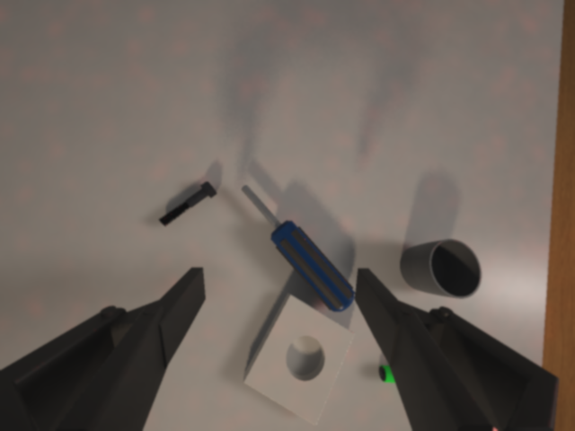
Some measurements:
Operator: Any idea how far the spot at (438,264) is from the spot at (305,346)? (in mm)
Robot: 136 mm
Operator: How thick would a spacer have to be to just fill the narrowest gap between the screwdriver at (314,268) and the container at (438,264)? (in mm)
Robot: 51 mm
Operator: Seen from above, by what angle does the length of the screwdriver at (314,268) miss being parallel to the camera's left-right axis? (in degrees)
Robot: 48 degrees
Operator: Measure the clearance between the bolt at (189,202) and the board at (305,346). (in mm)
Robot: 97 mm
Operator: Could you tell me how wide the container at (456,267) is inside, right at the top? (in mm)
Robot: 40 mm
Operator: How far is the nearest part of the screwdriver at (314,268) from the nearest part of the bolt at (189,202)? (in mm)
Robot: 20 mm
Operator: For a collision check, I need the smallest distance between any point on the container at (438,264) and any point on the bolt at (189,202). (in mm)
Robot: 167 mm
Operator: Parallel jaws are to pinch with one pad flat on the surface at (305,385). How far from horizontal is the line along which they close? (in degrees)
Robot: 88 degrees
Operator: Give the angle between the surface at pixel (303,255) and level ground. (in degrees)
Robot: 7 degrees
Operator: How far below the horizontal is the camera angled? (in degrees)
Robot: 74 degrees
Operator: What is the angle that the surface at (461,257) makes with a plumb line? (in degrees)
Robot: 1 degree
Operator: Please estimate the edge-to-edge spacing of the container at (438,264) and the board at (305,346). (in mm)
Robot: 64 mm
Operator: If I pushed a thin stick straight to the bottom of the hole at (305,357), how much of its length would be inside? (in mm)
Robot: 8 mm
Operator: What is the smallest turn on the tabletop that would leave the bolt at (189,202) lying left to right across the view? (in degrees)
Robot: 42 degrees
